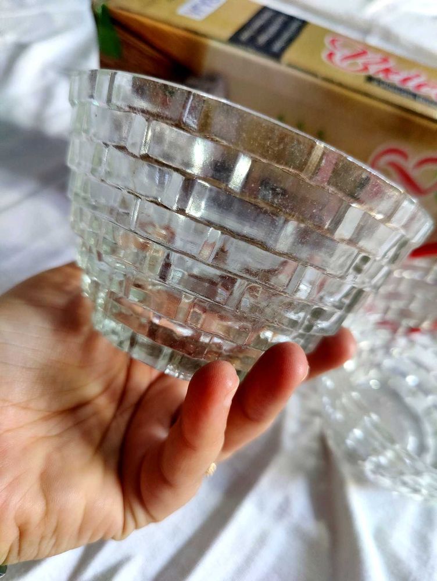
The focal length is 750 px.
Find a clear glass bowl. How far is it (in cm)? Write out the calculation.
Position in the image: (219, 224)
Edges: (68, 160), (379, 282)
Size in pixels = sqrt((379 - 68)**2 + (282 - 160)**2) = 334 px
Real size ~ 11.0 cm
Depth = focal length * real size / size in pixels = 750 * 11.0 / 334 = 24.7 cm
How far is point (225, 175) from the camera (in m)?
0.233
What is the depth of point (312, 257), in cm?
24.7
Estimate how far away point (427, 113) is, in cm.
32.4
